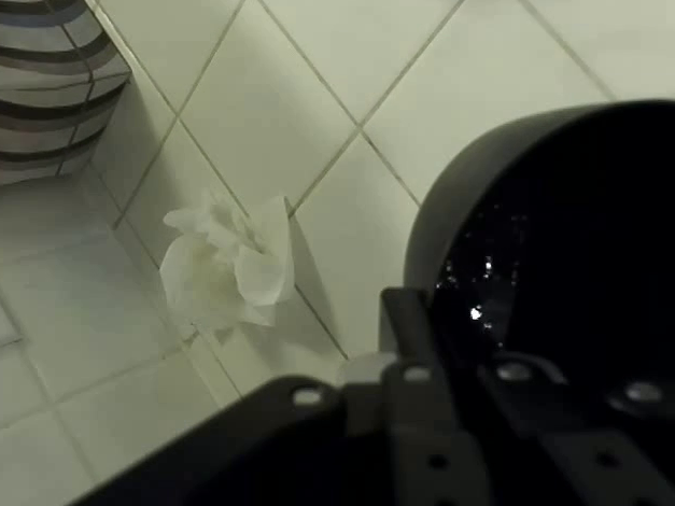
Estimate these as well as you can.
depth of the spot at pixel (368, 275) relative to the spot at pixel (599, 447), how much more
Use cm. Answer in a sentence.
Measured from the camera, the spot at pixel (368, 275) sits behind the spot at pixel (599, 447) by 36.0 cm.
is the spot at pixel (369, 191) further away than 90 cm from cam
No.
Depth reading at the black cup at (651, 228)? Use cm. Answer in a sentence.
From the lens, the black cup at (651, 228) is about 20.2 cm away.
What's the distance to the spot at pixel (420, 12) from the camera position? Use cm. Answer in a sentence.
The z-distance from the camera to the spot at pixel (420, 12) is 39.8 cm.
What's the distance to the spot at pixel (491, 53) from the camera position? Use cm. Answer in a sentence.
The camera is separated from the spot at pixel (491, 53) by 38.0 cm.
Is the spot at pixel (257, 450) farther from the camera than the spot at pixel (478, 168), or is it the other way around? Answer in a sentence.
For the spot at pixel (257, 450) versus the spot at pixel (478, 168), the deeper object is the spot at pixel (478, 168).
